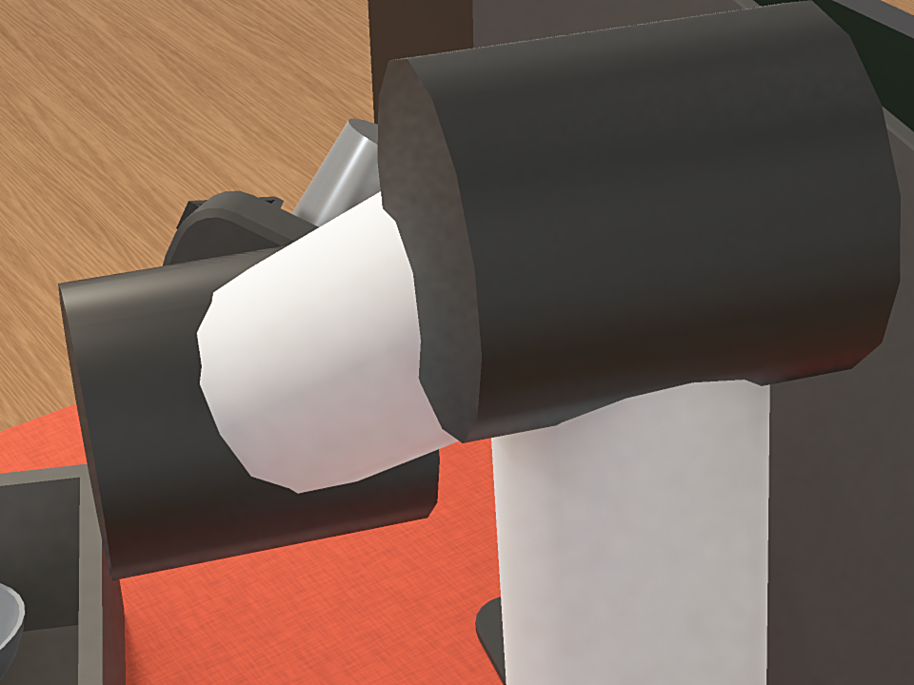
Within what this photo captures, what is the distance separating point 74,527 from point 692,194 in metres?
0.799

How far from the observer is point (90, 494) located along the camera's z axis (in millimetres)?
1163

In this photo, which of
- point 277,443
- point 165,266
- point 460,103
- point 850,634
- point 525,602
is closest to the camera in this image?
point 460,103

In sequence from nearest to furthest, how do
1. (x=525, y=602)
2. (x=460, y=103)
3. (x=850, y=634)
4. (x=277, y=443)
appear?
(x=460, y=103), (x=525, y=602), (x=277, y=443), (x=850, y=634)

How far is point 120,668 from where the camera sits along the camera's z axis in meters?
1.166

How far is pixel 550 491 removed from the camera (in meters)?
0.519

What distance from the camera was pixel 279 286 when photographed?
0.582 metres

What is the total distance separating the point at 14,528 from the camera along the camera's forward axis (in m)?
1.190

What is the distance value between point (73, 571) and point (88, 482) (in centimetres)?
7.5

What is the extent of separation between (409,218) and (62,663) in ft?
2.521

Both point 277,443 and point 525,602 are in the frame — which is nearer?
point 525,602

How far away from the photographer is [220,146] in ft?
12.305

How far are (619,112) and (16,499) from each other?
2.577ft

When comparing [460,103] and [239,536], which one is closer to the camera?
[460,103]

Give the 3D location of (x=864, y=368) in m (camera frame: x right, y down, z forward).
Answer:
(0.174, 0.011, 0.829)

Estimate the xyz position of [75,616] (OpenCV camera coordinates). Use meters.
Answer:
(-0.243, 0.175, 1.236)

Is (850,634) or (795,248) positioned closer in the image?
(795,248)

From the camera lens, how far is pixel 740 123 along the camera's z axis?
1.554 ft

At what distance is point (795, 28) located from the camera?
0.496m

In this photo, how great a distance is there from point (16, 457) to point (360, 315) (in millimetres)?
904

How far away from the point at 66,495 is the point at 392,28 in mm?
452

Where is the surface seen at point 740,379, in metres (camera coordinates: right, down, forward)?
(0.074, 0.010, 0.506)

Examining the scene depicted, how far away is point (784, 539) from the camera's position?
3.098 feet
